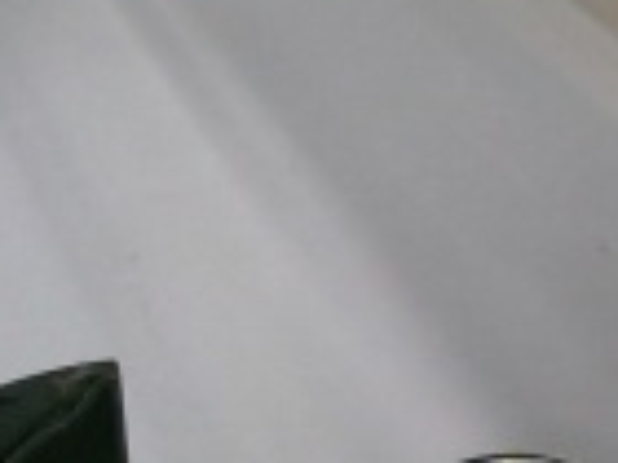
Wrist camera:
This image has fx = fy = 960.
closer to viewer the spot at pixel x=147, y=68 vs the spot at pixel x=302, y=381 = spot at pixel x=302, y=381
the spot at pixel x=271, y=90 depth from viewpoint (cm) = 25.9
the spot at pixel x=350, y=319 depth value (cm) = 20.4
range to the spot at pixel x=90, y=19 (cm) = 29.3
